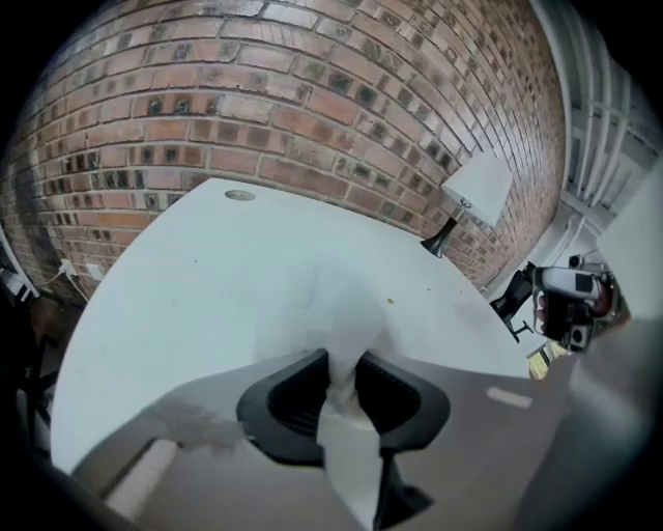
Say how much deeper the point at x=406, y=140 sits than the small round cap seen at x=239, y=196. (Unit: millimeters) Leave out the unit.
80

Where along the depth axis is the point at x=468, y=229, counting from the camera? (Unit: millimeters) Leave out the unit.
671

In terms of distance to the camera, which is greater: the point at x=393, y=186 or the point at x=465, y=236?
point at x=465, y=236

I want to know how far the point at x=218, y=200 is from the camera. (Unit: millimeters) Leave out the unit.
217

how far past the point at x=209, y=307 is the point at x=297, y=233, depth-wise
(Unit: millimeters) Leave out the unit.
129

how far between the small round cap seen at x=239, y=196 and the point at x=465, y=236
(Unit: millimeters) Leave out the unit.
1006

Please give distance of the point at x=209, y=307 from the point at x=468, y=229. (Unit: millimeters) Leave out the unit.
1018

